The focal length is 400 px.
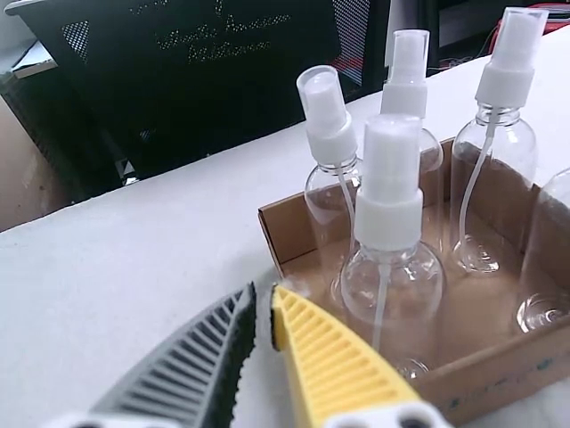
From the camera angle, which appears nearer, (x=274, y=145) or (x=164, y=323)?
(x=164, y=323)

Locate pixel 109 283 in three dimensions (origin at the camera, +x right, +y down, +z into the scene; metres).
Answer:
(-0.123, 0.052, 0.292)

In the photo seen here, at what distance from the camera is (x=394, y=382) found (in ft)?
0.279

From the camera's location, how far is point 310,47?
49.8 centimetres

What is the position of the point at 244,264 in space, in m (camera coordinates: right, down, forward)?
(-0.024, 0.037, 0.281)

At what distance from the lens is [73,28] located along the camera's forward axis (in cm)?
39.4

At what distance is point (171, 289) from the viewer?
0.276 metres

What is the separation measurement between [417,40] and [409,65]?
0.012m

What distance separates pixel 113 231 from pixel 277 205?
0.162 m

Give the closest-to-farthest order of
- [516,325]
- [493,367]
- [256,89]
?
[493,367], [516,325], [256,89]

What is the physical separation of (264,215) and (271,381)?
0.304ft

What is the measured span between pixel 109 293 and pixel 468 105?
1.134ft

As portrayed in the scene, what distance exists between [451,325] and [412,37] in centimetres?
15.0

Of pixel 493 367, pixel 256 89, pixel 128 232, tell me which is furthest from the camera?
pixel 256 89

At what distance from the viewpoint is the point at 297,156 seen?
1.171ft

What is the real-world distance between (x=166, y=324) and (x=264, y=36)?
1.150ft

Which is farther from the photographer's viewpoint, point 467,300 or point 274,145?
point 274,145

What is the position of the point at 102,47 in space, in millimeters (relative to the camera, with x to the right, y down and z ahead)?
(-181, -167, 413)

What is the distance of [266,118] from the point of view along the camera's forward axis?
1.745ft

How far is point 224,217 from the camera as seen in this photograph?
0.320 meters

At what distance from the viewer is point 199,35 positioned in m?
0.440

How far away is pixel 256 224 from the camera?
1.009ft

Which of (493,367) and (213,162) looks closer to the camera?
(493,367)
